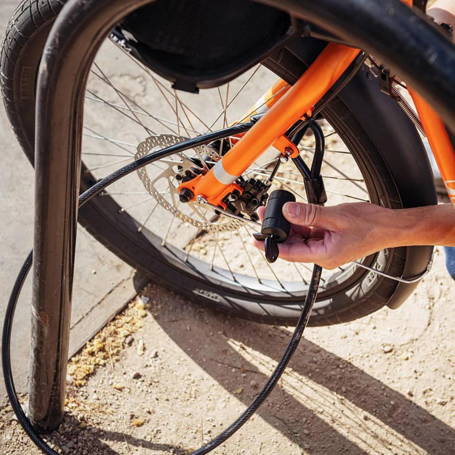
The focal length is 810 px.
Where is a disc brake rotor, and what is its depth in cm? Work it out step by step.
Location: (174, 183)
Opposite edges: (147, 137), (219, 231)
Apparent span = √((219 − 147)² + (231 − 137)²) = 118 px
True span ≈ 18.8 cm
Depth = focal length × true span ÷ apparent span = 810 × 18.8 ÷ 118 = 129.1 cm
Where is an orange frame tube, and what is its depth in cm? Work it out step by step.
Location: (274, 123)
Opposite edges: (192, 199), (353, 48)
Apparent span = √((353 − 192)² + (199 − 48)²) = 221 px
True span ≈ 28.8 cm
Depth = focal length × true span ÷ apparent span = 810 × 28.8 ÷ 221 = 105.6 cm
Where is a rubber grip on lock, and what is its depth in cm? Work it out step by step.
Location: (277, 215)
Opposite edges: (274, 240), (280, 189)
Apparent span = √((280 − 274)² + (240 − 189)²) = 51 px
True span ≈ 6.8 cm
Depth = focal length × true span ÷ apparent span = 810 × 6.8 ÷ 51 = 108.0 cm
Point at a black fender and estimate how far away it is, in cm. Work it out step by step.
Location: (386, 140)
Opposite edges: (315, 38), (432, 257)
Apparent span = √((432 − 315)² + (257 − 38)²) = 248 px
True span ≈ 33.5 cm
Depth = focal length × true span ÷ apparent span = 810 × 33.5 ÷ 248 = 109.4 cm
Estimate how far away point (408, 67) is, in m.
0.754
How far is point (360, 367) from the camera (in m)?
1.437
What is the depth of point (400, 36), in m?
0.746
